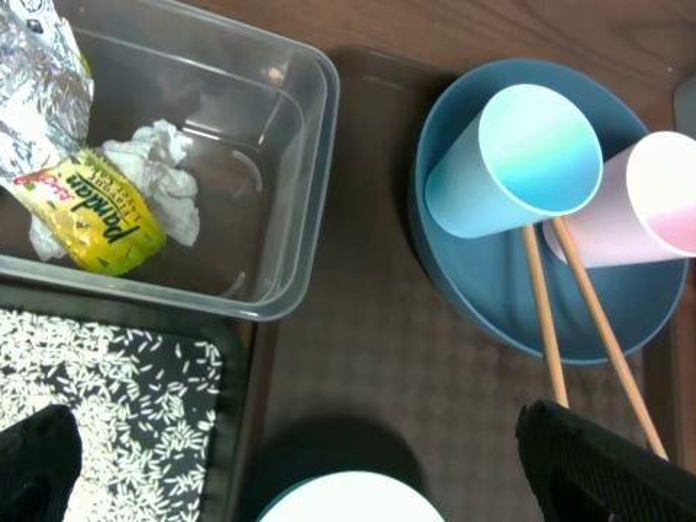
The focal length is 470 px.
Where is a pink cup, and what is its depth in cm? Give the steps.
Pixel: (677, 222)
Endpoints: (641, 140), (655, 259)
Size in pixels = sqrt((655 - 641)^2 + (259 - 140)^2) = 120 px
Actual size ≈ 6.9 cm
Depth = focal length * actual size / size in pixels = 470 * 6.9 / 120 = 27.0 cm
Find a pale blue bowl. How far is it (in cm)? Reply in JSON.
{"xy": [474, 267], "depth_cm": 32.2}
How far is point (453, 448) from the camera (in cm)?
29.3
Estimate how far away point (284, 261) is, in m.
0.213
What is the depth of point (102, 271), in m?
0.250
